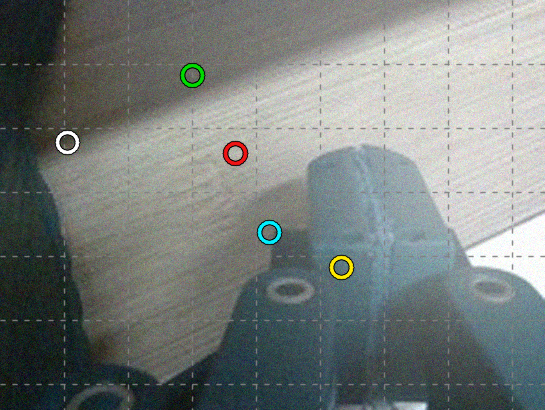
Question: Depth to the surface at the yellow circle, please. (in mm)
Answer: 77 mm

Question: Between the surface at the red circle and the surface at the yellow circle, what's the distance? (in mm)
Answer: 55 mm

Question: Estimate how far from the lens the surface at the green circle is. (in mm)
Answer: 136 mm

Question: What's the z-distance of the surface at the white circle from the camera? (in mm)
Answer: 130 mm

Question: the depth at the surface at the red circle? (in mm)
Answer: 125 mm

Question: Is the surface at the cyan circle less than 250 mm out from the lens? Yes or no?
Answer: Yes

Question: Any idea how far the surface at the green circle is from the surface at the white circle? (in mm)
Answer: 32 mm

